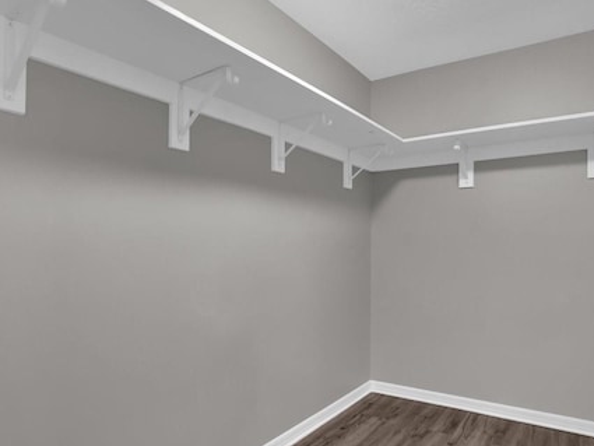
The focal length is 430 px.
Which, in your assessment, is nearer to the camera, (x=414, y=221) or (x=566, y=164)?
(x=566, y=164)

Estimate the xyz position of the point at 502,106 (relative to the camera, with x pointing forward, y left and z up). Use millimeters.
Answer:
(2888, -1321, 743)

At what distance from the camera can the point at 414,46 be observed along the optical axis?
283 cm

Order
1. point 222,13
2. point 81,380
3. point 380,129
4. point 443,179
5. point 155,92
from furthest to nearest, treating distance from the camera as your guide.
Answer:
point 443,179
point 380,129
point 222,13
point 155,92
point 81,380

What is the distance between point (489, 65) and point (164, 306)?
8.47 feet

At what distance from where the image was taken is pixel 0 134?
4.05 ft

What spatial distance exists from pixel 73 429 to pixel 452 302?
8.08 ft

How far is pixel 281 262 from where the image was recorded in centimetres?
237

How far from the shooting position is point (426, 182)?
10.4ft

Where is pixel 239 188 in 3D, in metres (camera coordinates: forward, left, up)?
(2.10, 0.28, 0.17)

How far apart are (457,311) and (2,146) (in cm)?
277

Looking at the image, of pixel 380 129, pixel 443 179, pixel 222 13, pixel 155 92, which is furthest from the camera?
pixel 443 179

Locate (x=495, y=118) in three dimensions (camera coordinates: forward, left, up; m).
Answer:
(2.90, -1.28, 0.68)

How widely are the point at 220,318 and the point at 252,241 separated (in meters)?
0.42

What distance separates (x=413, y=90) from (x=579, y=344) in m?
1.98

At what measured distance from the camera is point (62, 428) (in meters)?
1.33

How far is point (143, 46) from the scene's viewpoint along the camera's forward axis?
1.45 metres

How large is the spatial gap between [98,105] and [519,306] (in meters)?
2.66

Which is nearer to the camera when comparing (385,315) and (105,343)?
(105,343)

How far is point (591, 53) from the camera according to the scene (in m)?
2.65

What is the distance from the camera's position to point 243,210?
2122mm

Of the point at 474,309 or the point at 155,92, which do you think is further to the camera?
the point at 474,309

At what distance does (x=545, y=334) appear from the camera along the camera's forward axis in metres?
2.72
